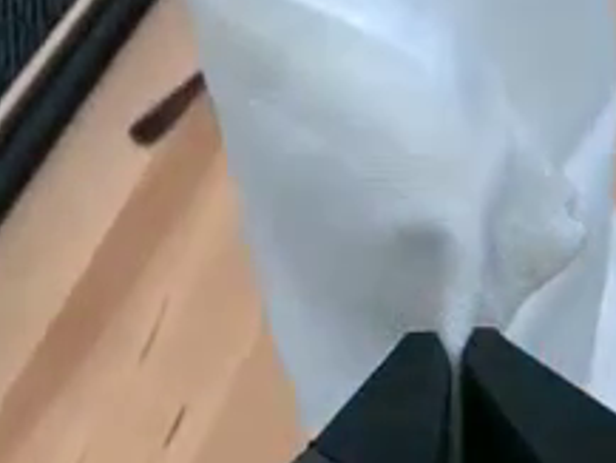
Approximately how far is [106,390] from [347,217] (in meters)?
0.308

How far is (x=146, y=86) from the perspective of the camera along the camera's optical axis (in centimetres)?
49.0

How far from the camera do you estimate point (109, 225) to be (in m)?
0.445

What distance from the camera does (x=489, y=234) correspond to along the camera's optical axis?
114 millimetres

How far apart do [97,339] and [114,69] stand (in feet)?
0.520

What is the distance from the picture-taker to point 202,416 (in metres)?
0.390

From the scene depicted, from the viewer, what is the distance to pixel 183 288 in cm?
42.4

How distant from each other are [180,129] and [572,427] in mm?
411

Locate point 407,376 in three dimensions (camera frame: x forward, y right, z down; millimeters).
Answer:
(90, 10, 14)

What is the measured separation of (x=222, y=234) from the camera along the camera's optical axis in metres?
0.436

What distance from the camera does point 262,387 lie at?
15.53 inches

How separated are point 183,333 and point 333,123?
0.311m

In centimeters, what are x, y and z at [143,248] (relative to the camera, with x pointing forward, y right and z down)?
(43.7, -7.6, 0.8)

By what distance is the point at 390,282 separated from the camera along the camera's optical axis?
11.4 centimetres

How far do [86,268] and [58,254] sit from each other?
1.7 centimetres

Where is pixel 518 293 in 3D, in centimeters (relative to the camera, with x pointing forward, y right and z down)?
(11.7, 2.7, 0.8)

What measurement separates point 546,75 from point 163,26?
0.407 m

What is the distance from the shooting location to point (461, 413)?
9.2cm
